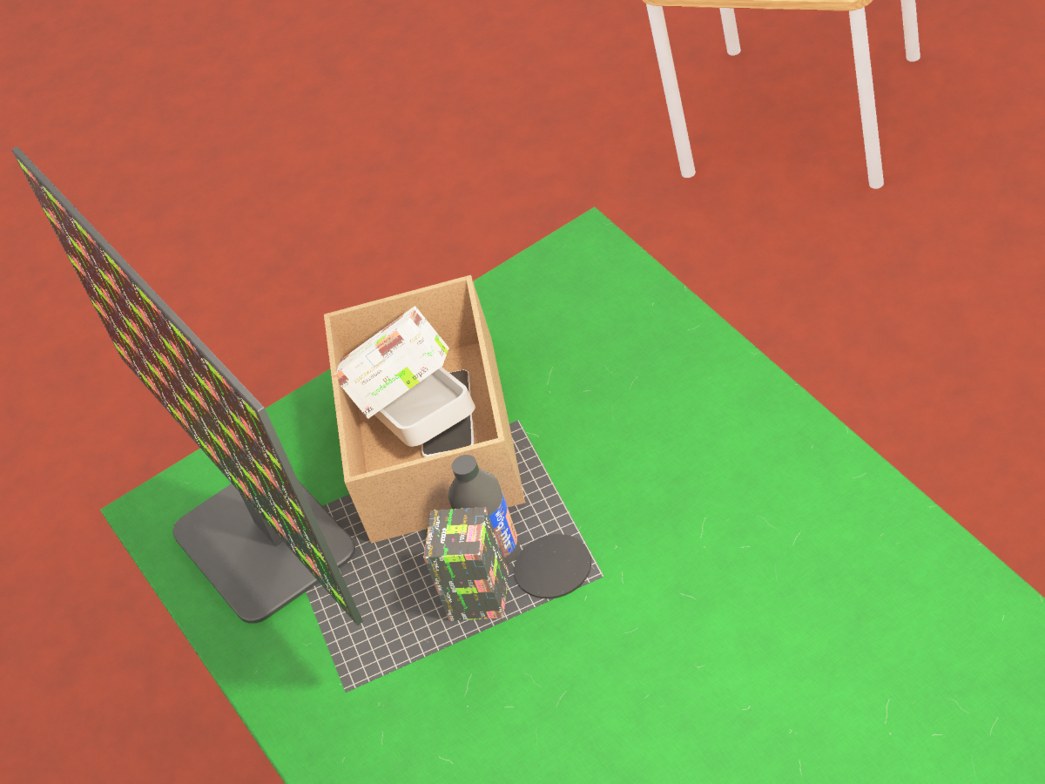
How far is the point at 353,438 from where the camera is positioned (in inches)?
100.74

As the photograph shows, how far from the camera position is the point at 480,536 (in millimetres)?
2320

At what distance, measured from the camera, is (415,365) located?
8.329ft

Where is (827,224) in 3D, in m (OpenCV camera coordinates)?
(0.585, -0.321, 3.851)

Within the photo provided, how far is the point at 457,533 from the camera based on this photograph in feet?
7.642

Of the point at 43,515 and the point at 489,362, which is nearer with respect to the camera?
the point at 489,362

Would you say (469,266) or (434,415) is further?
(469,266)

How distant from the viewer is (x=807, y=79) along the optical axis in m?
4.146

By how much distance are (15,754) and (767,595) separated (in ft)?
5.310

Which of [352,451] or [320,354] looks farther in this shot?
[320,354]

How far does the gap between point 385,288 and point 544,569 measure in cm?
165.2

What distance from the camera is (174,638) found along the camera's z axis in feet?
11.516

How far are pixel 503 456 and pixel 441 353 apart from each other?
0.192 metres

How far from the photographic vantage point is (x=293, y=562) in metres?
2.509

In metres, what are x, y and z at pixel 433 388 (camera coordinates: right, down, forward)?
(-0.117, -0.005, 2.634)

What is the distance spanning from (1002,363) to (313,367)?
129.9 cm

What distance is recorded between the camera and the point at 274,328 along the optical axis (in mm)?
3985

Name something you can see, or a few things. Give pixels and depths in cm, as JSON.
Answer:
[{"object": "coaster", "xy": [552, 566], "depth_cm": 242.4}, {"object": "tray", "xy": [428, 408], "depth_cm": 259.3}]
